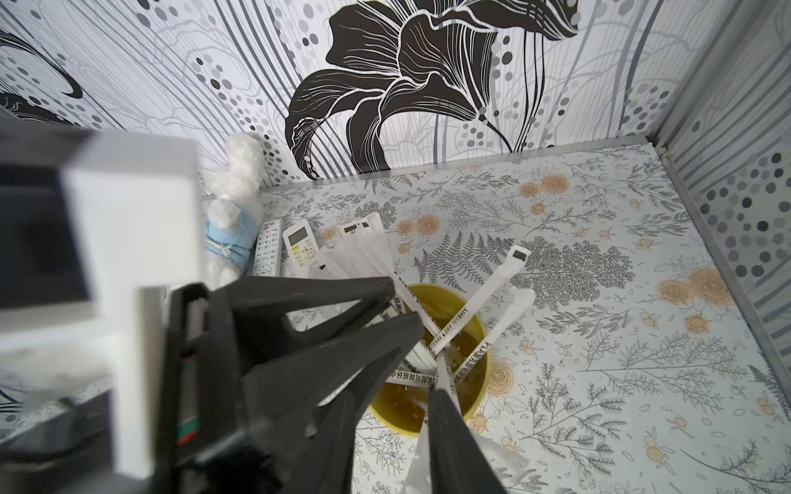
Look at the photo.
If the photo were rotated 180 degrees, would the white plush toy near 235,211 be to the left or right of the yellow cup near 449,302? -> Right
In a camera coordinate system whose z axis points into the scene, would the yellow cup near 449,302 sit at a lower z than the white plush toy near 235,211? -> Yes
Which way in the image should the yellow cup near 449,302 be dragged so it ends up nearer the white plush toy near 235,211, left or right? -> Left
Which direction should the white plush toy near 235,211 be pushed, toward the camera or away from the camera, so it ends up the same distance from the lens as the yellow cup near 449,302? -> Toward the camera
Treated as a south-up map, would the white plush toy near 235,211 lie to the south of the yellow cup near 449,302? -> Yes
